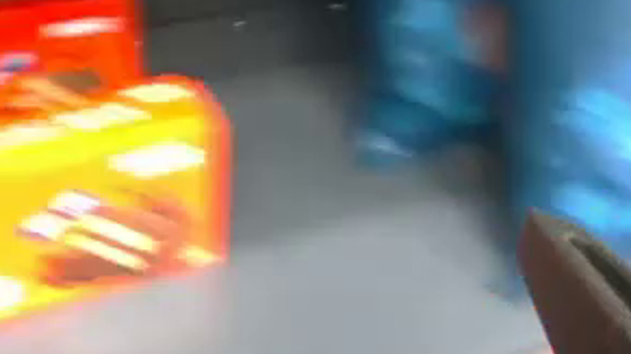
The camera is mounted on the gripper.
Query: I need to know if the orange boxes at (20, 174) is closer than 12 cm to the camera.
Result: No
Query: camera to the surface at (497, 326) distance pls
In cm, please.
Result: 38.3 cm, roughly.
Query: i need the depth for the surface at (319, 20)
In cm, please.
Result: Approximately 55.0 cm.
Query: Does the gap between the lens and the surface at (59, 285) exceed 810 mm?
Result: No
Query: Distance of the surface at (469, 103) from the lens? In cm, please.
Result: It's about 47.0 cm away.
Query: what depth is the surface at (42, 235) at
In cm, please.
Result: It's 32.7 cm away.
